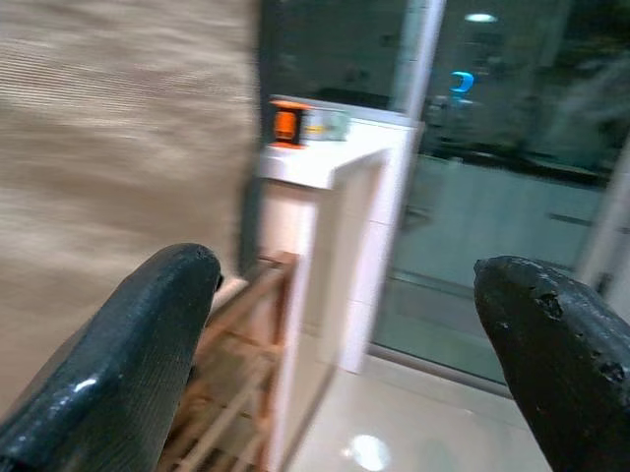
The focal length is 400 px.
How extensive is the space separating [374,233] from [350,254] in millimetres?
130

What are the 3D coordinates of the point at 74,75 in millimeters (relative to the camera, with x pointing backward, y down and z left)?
(-254, -101, 151)

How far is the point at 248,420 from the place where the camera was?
755 mm

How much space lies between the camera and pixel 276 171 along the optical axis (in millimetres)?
659

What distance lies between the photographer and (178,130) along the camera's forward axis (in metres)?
0.350

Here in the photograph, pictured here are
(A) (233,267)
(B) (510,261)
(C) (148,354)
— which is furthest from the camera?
(A) (233,267)

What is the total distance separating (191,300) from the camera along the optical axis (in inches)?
3.14

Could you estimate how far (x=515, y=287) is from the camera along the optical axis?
0.267 feet

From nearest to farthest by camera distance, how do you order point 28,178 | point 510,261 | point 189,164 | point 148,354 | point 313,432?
point 148,354 → point 510,261 → point 28,178 → point 189,164 → point 313,432

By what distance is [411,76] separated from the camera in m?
1.030

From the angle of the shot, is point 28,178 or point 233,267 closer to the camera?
point 28,178

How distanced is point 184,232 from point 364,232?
0.774 meters

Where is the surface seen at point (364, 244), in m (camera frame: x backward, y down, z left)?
(-1.133, 0.031, -0.146)

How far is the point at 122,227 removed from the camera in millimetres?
317

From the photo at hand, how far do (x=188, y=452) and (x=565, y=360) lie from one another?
1.971 feet

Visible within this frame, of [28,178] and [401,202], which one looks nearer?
[28,178]

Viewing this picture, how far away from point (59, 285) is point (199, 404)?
34.7cm

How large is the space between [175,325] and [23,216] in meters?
0.230

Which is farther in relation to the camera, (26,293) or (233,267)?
(233,267)

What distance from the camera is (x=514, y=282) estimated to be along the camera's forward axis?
8.2 cm

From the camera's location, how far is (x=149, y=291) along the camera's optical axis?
68mm

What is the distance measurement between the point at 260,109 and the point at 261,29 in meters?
0.088

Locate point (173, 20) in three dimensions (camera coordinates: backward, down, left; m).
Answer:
(-0.320, -0.171, 0.111)
